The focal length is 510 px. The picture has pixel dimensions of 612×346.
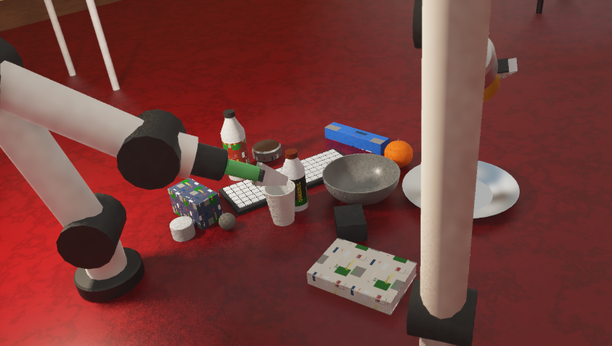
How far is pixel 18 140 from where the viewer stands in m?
0.869

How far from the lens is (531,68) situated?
1.894 m

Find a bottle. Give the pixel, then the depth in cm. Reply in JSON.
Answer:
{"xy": [296, 178], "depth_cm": 119.1}

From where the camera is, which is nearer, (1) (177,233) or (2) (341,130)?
(1) (177,233)

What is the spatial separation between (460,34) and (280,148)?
1046mm

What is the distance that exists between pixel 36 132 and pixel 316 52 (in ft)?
5.218

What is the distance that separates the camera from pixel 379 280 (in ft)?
3.161

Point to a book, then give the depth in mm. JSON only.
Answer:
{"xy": [363, 274], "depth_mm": 981}

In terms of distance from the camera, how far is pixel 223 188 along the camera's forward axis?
133.0 cm

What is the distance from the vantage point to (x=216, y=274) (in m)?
1.066

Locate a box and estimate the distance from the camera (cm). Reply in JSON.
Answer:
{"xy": [356, 138], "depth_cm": 147.0}

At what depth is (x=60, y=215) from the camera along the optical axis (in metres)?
0.951

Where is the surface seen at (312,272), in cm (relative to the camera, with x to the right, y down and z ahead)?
(1.3, 19.6, 100.0)

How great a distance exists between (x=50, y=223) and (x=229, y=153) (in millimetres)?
483

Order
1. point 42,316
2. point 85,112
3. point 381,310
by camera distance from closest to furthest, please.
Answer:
point 85,112 < point 381,310 < point 42,316

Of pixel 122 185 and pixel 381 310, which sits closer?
pixel 381 310

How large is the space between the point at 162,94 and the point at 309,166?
918 millimetres

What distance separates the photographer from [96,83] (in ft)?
7.275

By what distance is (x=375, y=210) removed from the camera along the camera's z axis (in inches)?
47.72

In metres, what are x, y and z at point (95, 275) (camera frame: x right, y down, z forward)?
(-0.424, 0.207, 1.028)
